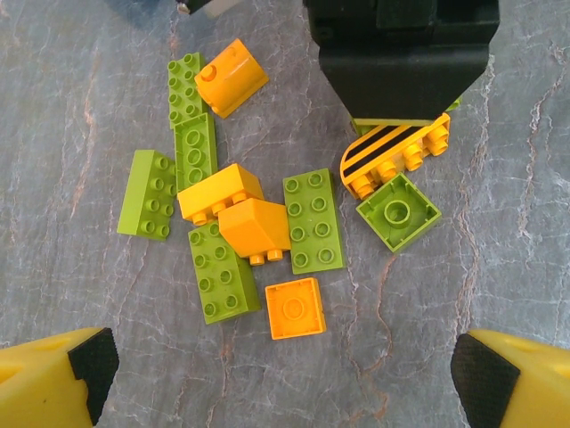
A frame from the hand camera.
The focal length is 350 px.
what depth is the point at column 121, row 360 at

Its depth is about 26.4 cm.

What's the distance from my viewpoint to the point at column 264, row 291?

The point at column 264, row 291 sits about 23.1 cm away.

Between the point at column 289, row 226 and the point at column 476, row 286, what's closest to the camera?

That's the point at column 476, row 286.

